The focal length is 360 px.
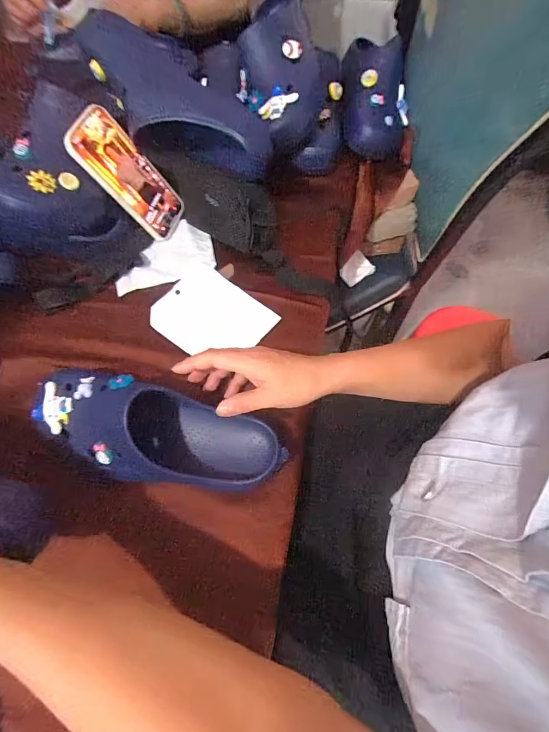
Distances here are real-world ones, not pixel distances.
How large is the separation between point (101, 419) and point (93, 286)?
227 millimetres

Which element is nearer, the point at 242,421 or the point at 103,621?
the point at 103,621

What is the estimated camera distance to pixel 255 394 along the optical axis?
1.207ft

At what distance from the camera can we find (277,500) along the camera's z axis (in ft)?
1.35

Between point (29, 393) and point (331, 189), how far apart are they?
536 mm

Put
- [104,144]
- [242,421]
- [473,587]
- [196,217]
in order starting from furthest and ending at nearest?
1. [196,217]
2. [104,144]
3. [242,421]
4. [473,587]

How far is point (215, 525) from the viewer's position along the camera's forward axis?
392 millimetres

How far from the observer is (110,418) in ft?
1.22

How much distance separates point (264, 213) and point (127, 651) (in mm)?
499

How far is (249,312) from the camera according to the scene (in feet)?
1.61

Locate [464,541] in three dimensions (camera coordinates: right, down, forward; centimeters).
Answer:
(11.7, 10.8, 22.1)

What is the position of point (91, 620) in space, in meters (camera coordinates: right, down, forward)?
(-0.126, 0.175, 0.247)

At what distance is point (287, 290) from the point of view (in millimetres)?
504

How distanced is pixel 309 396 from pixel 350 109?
1.637 ft

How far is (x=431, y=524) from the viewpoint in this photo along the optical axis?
24.4 cm

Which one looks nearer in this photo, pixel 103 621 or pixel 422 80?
pixel 103 621

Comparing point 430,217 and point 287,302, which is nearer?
point 287,302

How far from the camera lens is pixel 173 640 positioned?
9.92 inches

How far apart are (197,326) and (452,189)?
0.55 m

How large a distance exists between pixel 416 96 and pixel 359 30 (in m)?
1.11

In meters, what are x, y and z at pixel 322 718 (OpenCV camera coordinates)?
(0.029, 0.214, 0.217)

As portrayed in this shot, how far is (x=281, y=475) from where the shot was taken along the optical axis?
1.388ft

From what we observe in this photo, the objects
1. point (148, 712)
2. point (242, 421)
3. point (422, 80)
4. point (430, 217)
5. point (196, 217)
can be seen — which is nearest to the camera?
point (148, 712)
